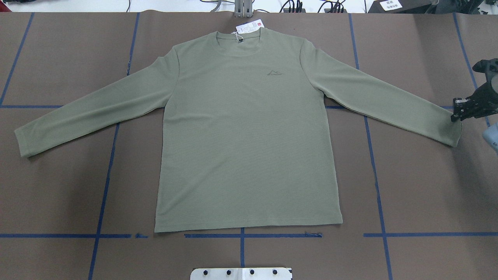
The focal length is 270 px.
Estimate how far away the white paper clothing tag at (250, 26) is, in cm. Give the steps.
Edges: (237, 31), (262, 22)
Physical size ≈ 10.3 cm
Apparent size = √((262 - 237)² + (31 - 22)²) = 27 px
Depth = focal length · physical size / apparent size = 270 · 10.3 / 27 = 103.0 cm
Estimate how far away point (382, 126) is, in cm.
87.8
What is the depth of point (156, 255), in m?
0.736
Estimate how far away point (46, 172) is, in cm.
82.0
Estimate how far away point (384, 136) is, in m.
0.863
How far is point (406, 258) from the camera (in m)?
0.740
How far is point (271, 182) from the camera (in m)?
0.809
